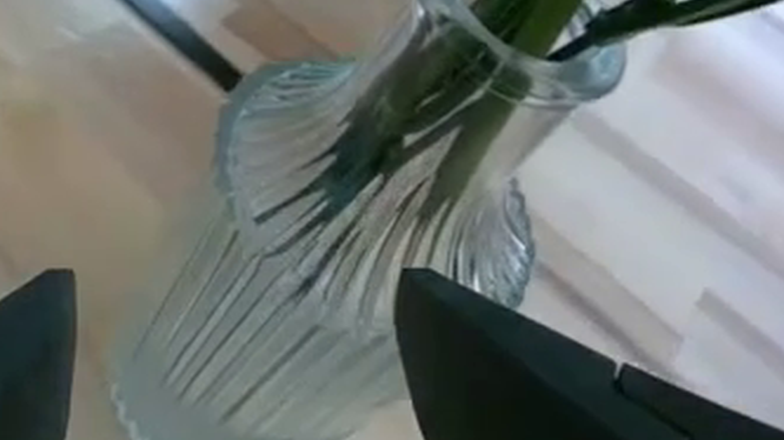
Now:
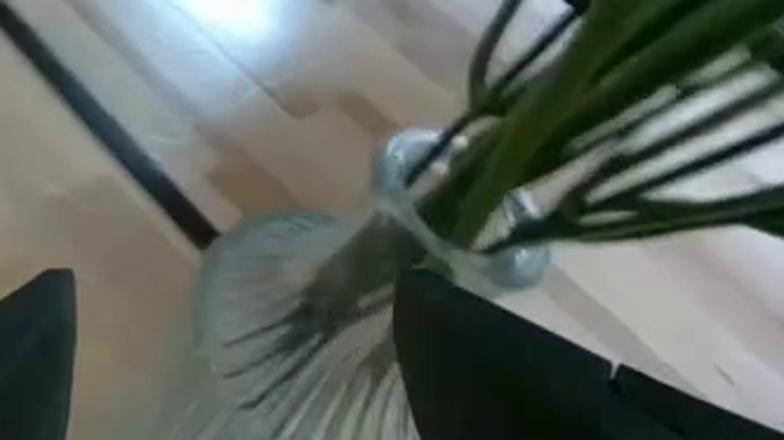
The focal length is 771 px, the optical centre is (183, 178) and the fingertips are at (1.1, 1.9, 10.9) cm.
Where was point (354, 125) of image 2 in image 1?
out of view
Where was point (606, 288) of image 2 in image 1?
[624, 115]
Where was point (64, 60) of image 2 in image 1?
out of view
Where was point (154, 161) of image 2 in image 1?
[168, 6]
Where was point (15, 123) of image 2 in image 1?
out of view
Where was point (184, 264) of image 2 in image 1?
[210, 104]
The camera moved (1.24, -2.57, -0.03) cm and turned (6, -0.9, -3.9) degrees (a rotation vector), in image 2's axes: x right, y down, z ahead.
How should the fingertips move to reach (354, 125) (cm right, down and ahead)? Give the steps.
In image 1: out of view, so can't triangulate
Depth: about 32.8 cm
Right of the camera = (x - centre x) * depth / focal length = (354 - 183) * 32.8 / 771 = 7.3 cm
Down from the camera = (y - centre y) * depth / focal length = (125 - 178) * 32.8 / 771 = -2.3 cm
Offset = (right, down, depth) - fingertips = (7.3, -2.3, 32.8) - (1.1, 1.9, 10.9) = (6.2, -4.2, 21.9) cm
Between the fingers? no
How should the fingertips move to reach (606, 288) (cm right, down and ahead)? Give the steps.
In image 1: (624, 115)
Lens distortion: small
With the camera's turn undone = (624, 115) rotated by (-6, 0.9, 3.9) degrees = (640, 226)
Disparity in y = 226 - 288 = -62 px
Pixels from centre = 226 - 178 = 48 px
Depth = (focal length * move down - pixels from centre * move ahead) / disparity = (771 * (-2.57) - 48 * (-0.03)) / (-62) = (-1981.47 - (-1.44)) / (-62) = -1980.03 / (-62) = 31.9 cm
Right of the camera: about 17.7 cm
Down from the camera: about 4.6 cm
Offset = (right, down, depth) - fingertips = (17.7, 4.6, 31.9) - (1.1, 1.9, 10.9) = (16.6, 2.7, 21.0) cm
Between the fingers? no
